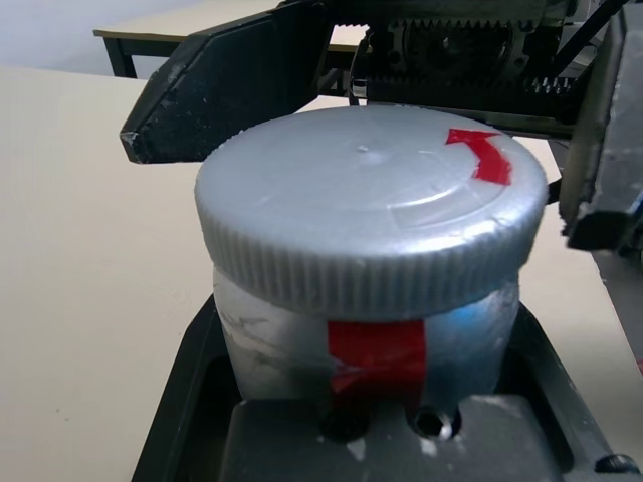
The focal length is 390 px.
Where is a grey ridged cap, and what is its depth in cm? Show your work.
Position in the image: (347, 213)
Edges: (199, 212), (541, 212)
Size in pixels = 541 - 199 = 342 px
Real size: about 5.4 cm
Distance from the camera = focal length * real size / size in pixels = 390 * 5.4 / 342 = 6.2 cm
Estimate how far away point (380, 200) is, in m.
0.062
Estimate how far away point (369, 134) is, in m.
0.081
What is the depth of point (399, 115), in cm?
8.8
